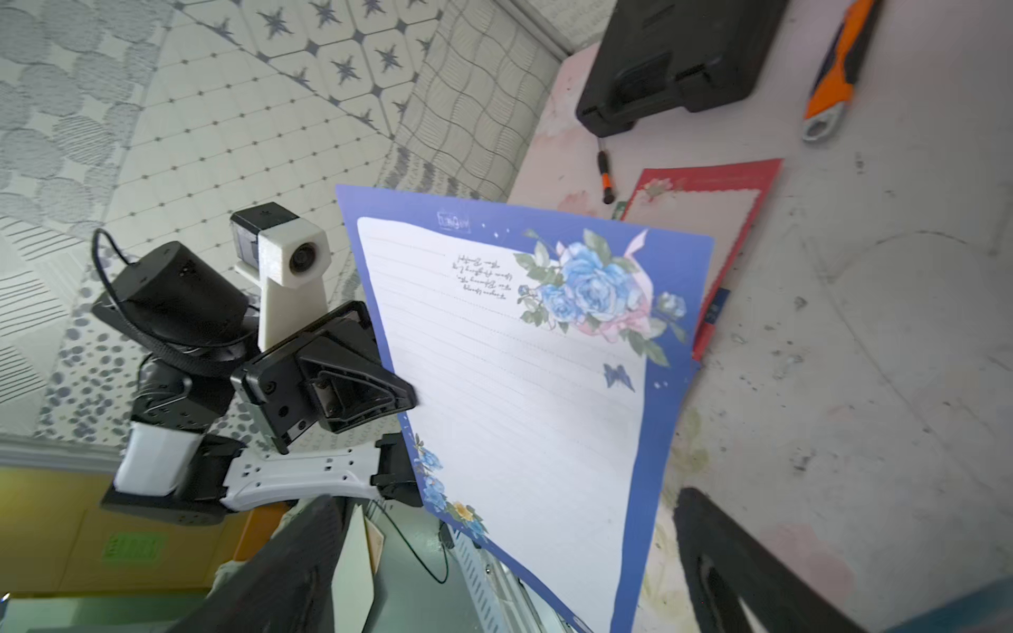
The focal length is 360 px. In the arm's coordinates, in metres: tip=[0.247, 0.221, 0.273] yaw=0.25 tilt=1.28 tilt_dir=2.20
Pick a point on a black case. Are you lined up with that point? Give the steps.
Black case: pixel (679, 60)
Going straight down, the gripper lands at: (825, 558)
Error right in the image ≈ 0.073 m, ignoring height (the point only appears left of the landing spot because of the viewpoint)
Error up in the image ≈ 0.404 m
Image right, in the arm's axes = (cos(yaw), sin(yaw)) = (cos(0.25), sin(0.25)) = (0.969, 0.247)
Image up, in the arm's axes = (-sin(yaw), cos(yaw)) = (-0.247, 0.969)
Move = error right × image right + error up × image up = 0.073 × (0.969, 0.247) + 0.404 × (-0.247, 0.969) = (-0.029, 0.410) m
Goal = tip + move = (0.247, 0.221) + (-0.029, 0.410) = (0.218, 0.631) m
Distance to move = √((-0.029)² + 0.410²) = 0.411 m
Lined up (within 0.02 m)? 0.411 ≥ 0.02, so no
